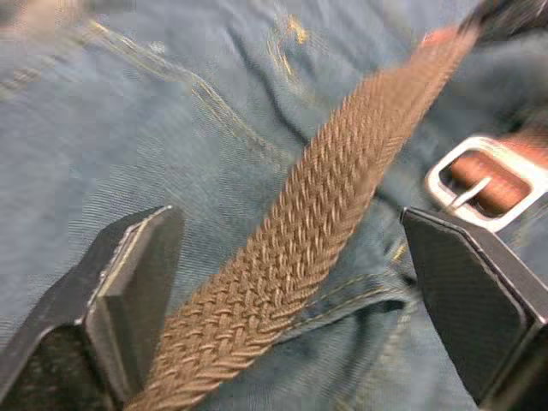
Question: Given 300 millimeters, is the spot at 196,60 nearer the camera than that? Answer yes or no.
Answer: yes

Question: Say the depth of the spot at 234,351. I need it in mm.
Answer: approx. 82 millimeters

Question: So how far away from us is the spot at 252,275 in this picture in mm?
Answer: approx. 105 millimeters

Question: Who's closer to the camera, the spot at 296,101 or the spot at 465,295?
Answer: the spot at 465,295

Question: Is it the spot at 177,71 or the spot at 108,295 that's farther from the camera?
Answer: the spot at 177,71

